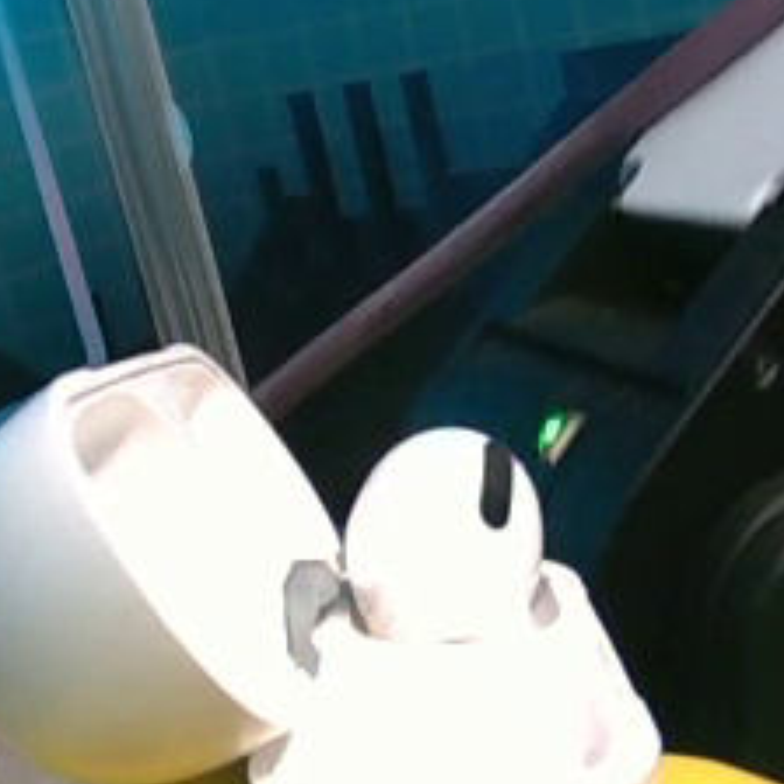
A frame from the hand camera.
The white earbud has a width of 1 cm.
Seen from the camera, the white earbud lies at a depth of 7 cm.
